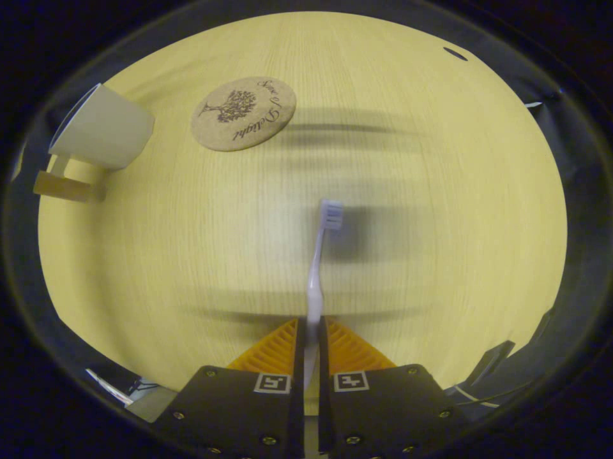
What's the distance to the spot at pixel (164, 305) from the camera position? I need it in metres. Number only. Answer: 0.144
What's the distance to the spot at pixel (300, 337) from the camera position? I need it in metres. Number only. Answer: 0.111
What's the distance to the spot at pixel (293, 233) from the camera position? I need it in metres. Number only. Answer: 0.146
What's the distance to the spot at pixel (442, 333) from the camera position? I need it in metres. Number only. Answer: 0.140
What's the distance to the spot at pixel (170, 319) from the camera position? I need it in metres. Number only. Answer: 0.144
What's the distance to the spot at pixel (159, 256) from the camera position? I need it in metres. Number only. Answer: 0.145
